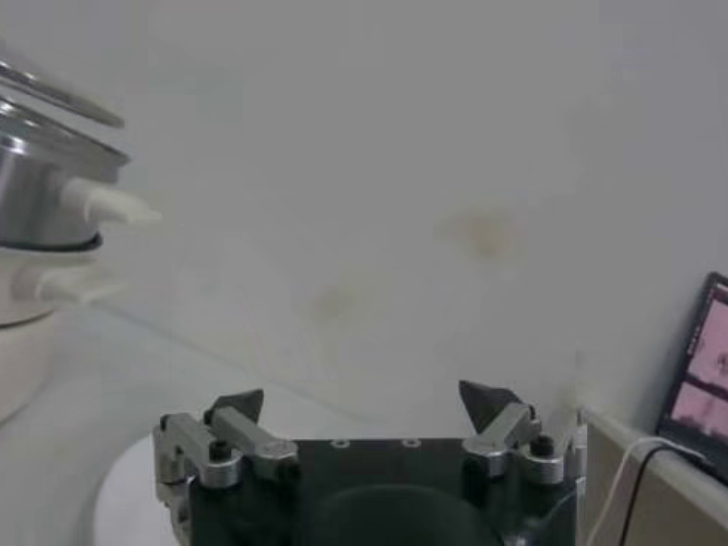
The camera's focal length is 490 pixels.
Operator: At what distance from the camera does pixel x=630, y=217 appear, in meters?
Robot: 0.715
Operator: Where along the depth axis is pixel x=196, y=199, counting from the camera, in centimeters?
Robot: 67.6
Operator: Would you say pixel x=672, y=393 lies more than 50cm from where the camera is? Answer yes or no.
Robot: Yes.
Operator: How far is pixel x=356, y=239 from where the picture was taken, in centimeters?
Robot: 69.2
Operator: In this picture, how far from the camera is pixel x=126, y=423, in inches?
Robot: 17.0
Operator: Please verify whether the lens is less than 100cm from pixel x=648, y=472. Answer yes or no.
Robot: Yes.
